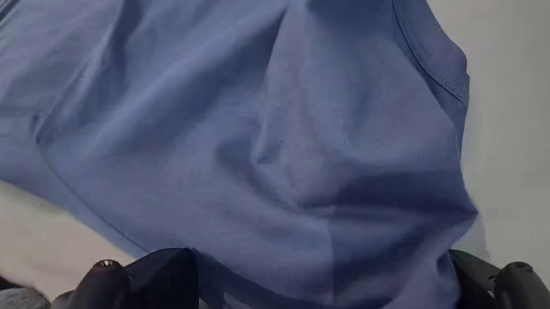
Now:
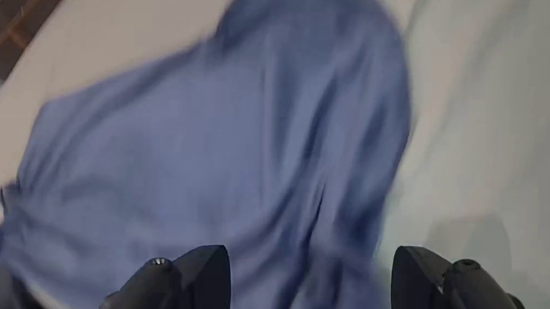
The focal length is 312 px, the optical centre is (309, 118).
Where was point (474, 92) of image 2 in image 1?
out of view
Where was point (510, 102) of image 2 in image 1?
out of view
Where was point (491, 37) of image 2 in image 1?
out of view
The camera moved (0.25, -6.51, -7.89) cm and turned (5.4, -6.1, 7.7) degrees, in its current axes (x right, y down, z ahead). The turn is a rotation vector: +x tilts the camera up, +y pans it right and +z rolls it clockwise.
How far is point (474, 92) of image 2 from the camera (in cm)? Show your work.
Same point in image 1: out of view, so can't triangulate
Estimated depth ≈ 22.9 cm
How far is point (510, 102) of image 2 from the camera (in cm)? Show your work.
Same point in image 1: out of view, so can't triangulate
Estimated depth ≈ 21.5 cm
